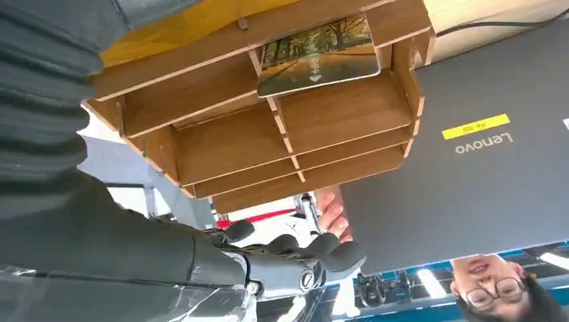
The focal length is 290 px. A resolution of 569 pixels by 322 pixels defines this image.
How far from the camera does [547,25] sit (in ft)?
1.137

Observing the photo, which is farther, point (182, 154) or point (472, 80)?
point (472, 80)

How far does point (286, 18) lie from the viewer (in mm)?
150

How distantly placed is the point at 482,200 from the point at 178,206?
1.356m

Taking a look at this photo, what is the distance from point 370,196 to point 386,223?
1.49 inches

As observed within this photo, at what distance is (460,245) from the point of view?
319 millimetres

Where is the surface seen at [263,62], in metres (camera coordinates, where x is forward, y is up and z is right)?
(0.144, 0.050, -0.011)

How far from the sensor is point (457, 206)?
33.0 cm

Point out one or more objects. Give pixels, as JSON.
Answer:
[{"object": "card", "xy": [315, 56]}]

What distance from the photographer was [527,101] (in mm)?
333

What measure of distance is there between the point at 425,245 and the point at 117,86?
0.336 m

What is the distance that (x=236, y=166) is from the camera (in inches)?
9.49

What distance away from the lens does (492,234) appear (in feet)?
1.025

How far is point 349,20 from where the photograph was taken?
14.6 centimetres

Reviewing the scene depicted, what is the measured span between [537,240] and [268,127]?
0.991 feet

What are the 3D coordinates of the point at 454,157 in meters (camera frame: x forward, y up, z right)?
(0.343, 0.006, 0.202)

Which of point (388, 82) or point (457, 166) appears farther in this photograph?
point (457, 166)

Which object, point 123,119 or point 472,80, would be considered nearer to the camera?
point 123,119
